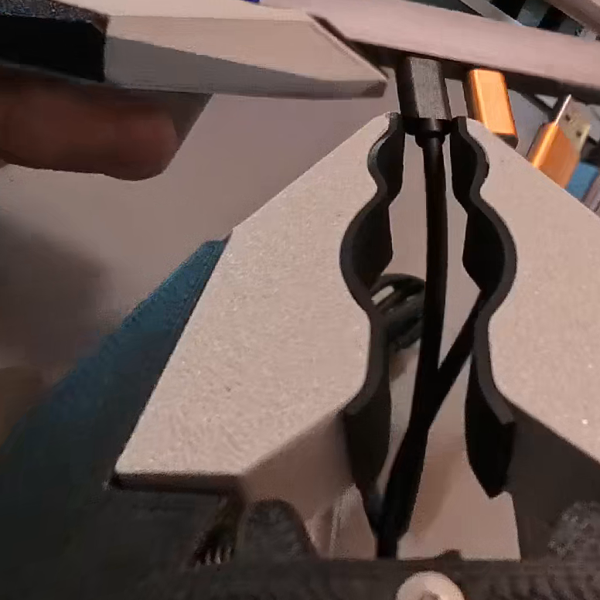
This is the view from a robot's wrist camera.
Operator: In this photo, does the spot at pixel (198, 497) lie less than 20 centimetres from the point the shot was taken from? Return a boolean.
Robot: true
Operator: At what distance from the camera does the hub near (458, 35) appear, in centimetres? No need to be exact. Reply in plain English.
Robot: The hub near (458, 35) has a depth from the camera of 15 centimetres.
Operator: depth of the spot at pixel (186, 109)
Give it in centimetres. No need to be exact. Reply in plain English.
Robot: Seen from the camera, the spot at pixel (186, 109) lies at a depth of 15 centimetres.
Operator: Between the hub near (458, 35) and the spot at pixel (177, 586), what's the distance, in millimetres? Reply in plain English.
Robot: The hub near (458, 35) and the spot at pixel (177, 586) are 139 millimetres apart.
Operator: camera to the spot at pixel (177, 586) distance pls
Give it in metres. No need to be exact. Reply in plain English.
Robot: The spot at pixel (177, 586) is at a depth of 0.06 metres.
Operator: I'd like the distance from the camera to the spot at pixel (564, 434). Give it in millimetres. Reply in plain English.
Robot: Seen from the camera, the spot at pixel (564, 434) lies at a depth of 67 millimetres.
